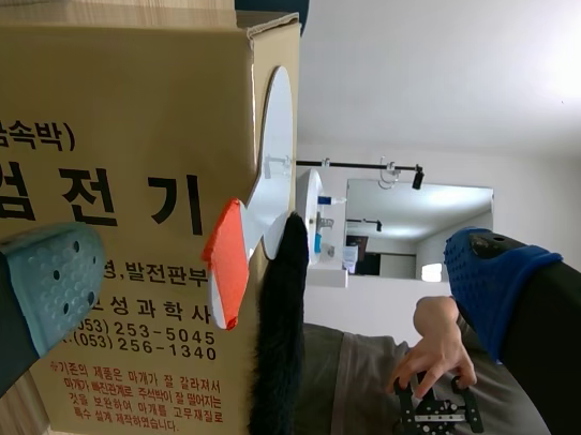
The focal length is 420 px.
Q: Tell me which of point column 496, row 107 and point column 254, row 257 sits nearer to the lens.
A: Point column 254, row 257.
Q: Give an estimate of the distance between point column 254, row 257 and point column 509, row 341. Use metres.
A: 0.079 m.
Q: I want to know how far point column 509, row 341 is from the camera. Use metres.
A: 0.086 m.
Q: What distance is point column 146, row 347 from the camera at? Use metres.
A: 0.161 m.
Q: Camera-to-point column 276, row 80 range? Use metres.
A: 0.137 m.
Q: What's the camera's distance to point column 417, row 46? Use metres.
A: 1.581 m.
